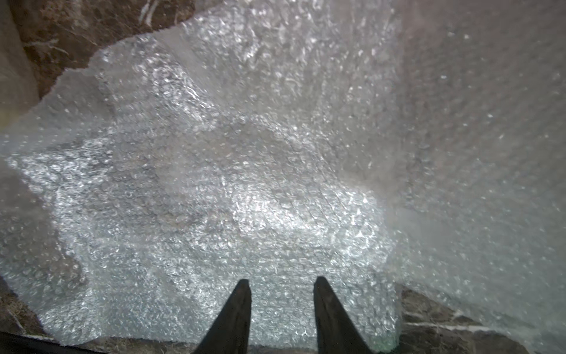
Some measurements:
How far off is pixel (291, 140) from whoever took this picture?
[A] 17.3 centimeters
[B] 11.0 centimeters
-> [A] 17.3 centimeters
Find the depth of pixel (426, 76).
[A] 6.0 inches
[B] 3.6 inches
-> [A] 6.0 inches
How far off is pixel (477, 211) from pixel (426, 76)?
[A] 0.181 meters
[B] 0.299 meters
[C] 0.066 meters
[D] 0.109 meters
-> [D] 0.109 meters
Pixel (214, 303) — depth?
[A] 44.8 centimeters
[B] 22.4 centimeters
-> [B] 22.4 centimeters
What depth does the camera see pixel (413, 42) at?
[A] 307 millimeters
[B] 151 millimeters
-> [B] 151 millimeters
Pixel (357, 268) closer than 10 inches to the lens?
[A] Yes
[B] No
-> [A] Yes
